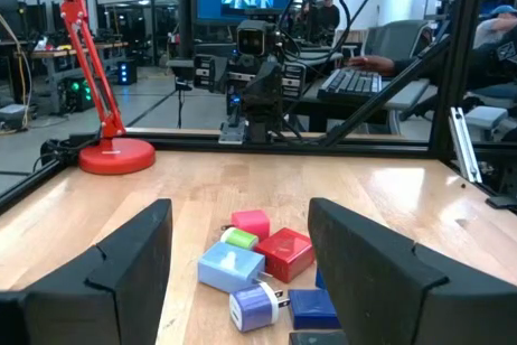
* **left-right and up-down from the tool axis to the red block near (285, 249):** right: 74mm; down: 175mm
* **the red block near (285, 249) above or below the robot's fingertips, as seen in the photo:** below
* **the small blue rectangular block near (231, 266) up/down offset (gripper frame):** down: 175mm
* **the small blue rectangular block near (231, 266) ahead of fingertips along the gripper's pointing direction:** 198mm
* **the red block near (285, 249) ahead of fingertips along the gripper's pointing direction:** 226mm
